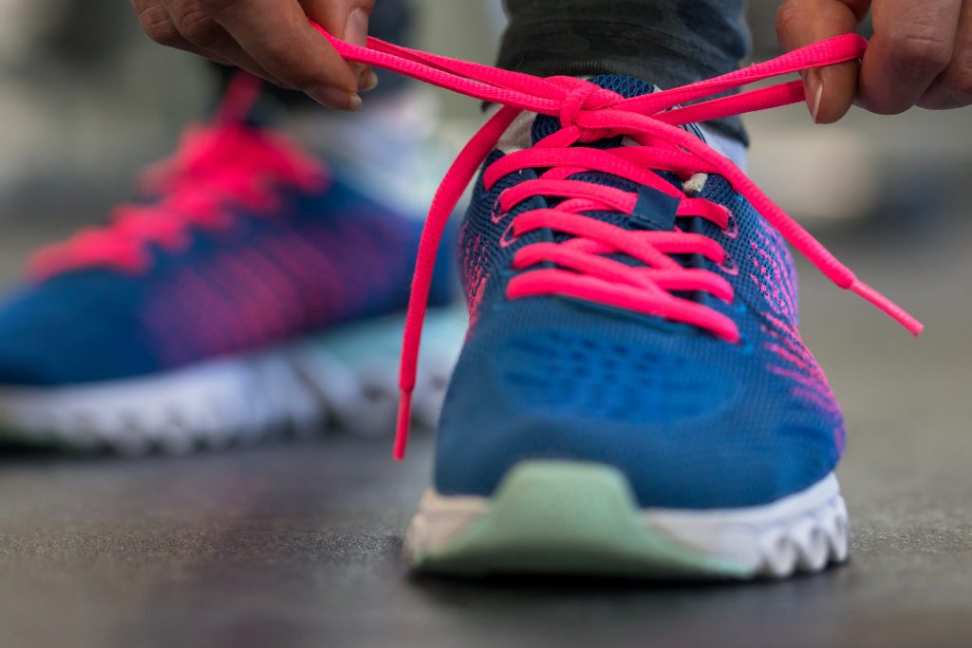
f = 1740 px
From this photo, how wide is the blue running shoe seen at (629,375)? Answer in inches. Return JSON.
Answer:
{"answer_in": 3.5}
